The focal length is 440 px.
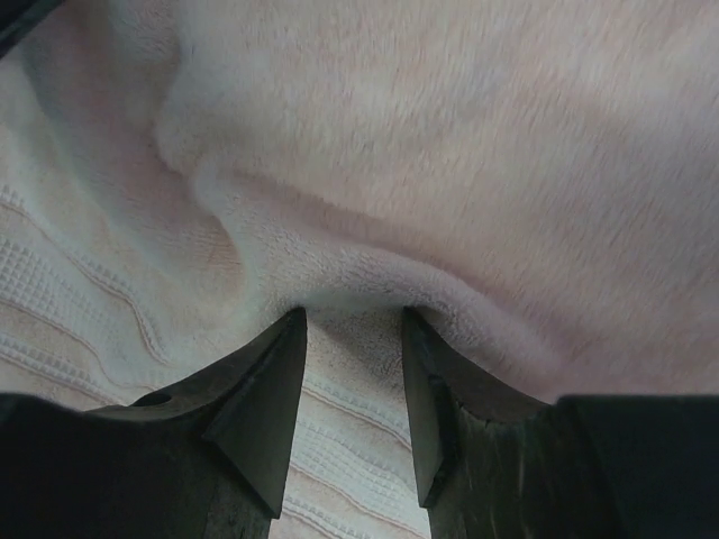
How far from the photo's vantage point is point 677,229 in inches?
4.79

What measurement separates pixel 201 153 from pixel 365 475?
145 mm

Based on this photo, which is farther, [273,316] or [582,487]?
[273,316]

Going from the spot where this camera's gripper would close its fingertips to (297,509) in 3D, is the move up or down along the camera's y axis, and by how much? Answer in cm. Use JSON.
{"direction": "down", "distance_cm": 8.7}

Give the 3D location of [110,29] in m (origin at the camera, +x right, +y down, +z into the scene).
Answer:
(-0.090, -0.083, 0.153)

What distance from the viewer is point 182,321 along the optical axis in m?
0.19

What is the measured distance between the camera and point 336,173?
15.0 cm

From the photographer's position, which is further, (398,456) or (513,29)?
(398,456)

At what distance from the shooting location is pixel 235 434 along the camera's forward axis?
0.245 feet

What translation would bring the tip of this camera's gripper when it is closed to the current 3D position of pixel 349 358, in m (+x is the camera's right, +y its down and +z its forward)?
(-0.002, 0.017, 0.021)

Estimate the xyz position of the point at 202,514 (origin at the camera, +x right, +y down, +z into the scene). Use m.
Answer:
(-0.026, 0.038, 0.067)

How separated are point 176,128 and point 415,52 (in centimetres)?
9.3

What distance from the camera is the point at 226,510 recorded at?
7.4cm

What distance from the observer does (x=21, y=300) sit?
0.603 ft

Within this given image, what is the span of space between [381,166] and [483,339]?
68mm

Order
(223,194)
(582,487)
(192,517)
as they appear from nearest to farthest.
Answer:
(582,487), (192,517), (223,194)

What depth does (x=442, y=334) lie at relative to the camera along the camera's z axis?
150 millimetres

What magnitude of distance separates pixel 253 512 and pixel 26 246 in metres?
0.17

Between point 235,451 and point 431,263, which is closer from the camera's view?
point 235,451

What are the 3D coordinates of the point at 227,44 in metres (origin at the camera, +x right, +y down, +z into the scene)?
(-0.046, -0.072, 0.142)

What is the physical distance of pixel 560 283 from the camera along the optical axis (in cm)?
14.3

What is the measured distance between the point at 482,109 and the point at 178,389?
111mm

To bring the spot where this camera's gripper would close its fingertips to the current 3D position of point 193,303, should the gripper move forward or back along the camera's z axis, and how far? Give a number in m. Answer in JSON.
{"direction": "forward", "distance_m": 0.038}

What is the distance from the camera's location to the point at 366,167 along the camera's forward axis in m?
0.15

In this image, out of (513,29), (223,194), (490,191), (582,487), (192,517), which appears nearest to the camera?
(582,487)

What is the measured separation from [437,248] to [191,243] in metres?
0.10

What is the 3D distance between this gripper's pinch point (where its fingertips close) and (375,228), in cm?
3.3
